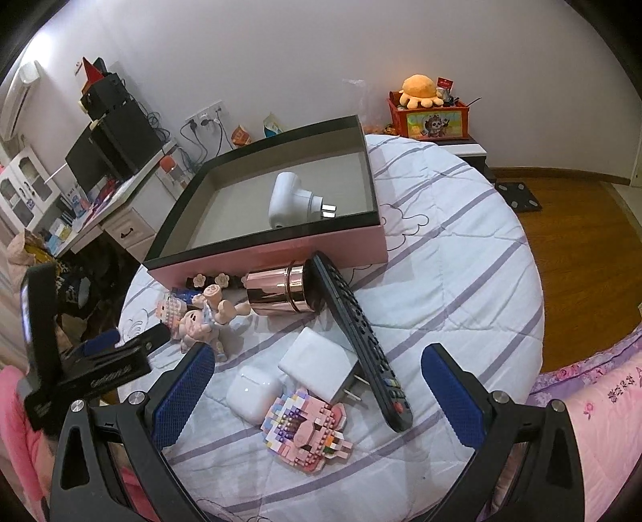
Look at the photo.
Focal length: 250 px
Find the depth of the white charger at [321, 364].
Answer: It's 0.162 m away.
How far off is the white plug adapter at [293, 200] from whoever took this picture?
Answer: The depth is 0.239 m.
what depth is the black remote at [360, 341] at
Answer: Maybe 0.144 m.
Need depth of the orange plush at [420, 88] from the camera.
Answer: Approximately 0.709 m.
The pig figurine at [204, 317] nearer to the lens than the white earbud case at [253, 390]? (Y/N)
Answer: N
